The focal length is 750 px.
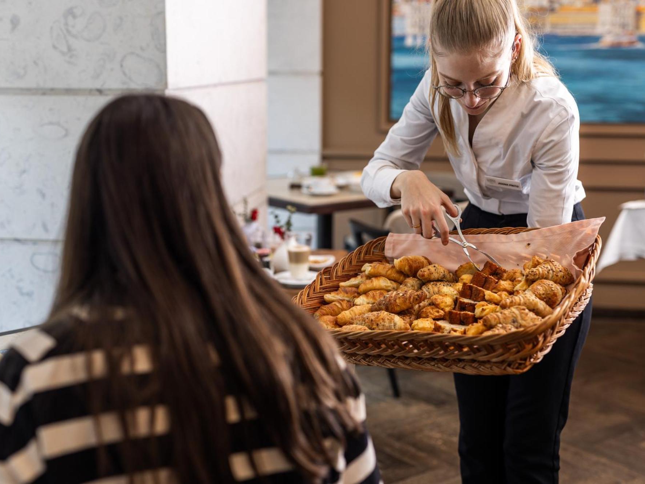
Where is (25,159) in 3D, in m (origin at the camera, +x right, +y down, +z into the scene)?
(-0.99, -0.28, 2.54)

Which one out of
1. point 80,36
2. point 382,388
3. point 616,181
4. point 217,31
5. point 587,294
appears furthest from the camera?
point 616,181

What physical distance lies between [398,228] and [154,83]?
1.64 m

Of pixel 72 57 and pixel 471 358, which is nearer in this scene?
pixel 471 358

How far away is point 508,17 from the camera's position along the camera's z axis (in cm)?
160

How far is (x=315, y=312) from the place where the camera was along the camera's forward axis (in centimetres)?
161

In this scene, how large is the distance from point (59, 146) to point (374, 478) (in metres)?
1.89

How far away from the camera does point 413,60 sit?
5.22m

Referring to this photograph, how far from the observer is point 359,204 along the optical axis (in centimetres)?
412

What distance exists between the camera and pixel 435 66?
68.4 inches

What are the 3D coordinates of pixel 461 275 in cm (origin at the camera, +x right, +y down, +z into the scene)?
(32, 8, 170)

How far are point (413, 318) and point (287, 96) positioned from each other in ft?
13.3

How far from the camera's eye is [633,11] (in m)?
4.84

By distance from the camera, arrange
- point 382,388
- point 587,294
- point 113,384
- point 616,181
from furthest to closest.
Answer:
point 616,181 → point 382,388 → point 587,294 → point 113,384

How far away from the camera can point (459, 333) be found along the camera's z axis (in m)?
1.38

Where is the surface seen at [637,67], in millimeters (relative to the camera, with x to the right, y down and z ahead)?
(2060, -1138, 4902)

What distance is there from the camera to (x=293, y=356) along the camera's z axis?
885 mm

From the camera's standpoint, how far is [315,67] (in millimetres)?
5310

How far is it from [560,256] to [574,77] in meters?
3.69

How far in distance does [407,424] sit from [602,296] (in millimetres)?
2397

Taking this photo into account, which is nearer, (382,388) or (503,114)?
(503,114)

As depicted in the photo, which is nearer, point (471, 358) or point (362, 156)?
point (471, 358)

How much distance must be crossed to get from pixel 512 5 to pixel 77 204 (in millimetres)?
1151
